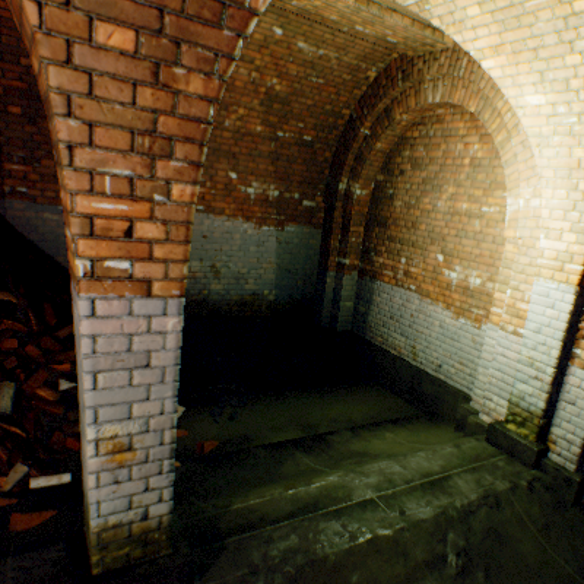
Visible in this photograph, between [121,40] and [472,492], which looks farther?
[472,492]

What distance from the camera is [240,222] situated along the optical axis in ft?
25.6

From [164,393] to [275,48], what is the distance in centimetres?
527

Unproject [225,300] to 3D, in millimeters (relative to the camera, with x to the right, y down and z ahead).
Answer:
(-1045, 180, 8001)

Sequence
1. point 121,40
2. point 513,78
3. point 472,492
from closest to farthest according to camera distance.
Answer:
point 121,40 < point 472,492 < point 513,78

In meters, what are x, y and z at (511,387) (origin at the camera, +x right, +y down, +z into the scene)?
(2.36, 1.03, 4.66)

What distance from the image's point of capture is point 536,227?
456cm

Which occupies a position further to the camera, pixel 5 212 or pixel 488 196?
pixel 5 212

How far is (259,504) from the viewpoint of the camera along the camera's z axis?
11.8ft

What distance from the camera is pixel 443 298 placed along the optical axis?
6343 mm

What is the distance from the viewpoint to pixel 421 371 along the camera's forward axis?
6.59 meters

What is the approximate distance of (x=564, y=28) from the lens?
349cm

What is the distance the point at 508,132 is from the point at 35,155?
5670 mm

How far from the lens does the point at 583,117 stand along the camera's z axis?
375 cm

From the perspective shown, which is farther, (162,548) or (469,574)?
(469,574)

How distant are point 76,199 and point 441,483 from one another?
362 centimetres

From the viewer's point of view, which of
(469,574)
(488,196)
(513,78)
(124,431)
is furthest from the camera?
(488,196)

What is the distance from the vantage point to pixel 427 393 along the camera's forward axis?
6.47 m

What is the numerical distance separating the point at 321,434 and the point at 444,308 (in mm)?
2458

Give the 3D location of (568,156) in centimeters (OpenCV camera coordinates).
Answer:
(247, -119, 398)

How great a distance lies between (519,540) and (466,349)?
275 cm

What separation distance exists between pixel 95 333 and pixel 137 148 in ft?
2.83

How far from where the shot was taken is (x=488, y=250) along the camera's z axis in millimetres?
5658
